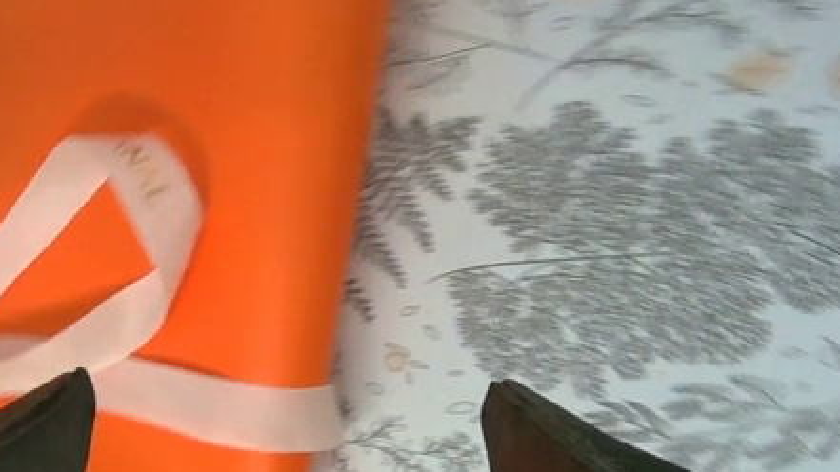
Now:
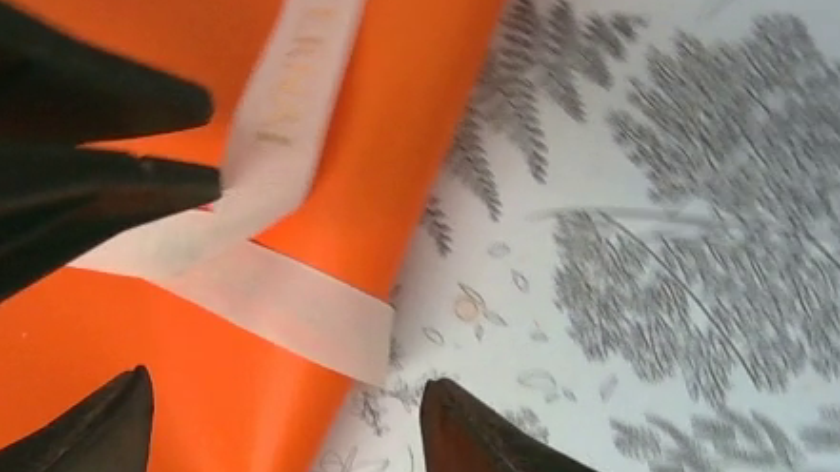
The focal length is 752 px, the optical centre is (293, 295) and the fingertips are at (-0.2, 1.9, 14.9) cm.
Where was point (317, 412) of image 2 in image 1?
[292, 467]
